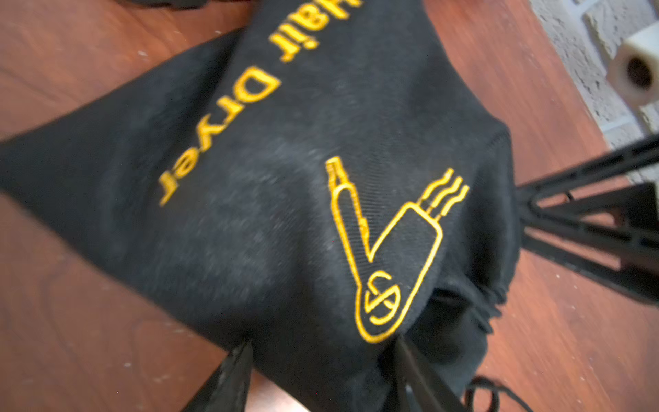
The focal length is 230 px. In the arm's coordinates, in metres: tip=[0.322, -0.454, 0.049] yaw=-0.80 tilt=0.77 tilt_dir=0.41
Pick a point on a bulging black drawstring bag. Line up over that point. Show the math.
Bulging black drawstring bag: at (285, 183)
Where the gripper would land: (305, 326)
Offset right in the image ≈ -0.020 m
Offset up in the image ≈ 0.058 m
Image right, in the arm's axes = (cos(yaw), sin(yaw)) = (cos(-0.80), sin(-0.80)) = (0.697, -0.717)
Image up, in the arm's axes = (-sin(yaw), cos(yaw)) = (0.717, 0.697)
Move = offset right × image right + offset up × image up = -0.020 × (0.697, -0.717) + 0.058 × (0.717, 0.697) = (0.028, 0.055) m
New position = tip + move = (0.322, -0.454) + (0.028, 0.055) = (0.350, -0.399) m
Distance to move = √(0.028² + 0.055²) = 0.062 m
Already lined up (within 0.02 m)? 0.062 ≥ 0.02, so no
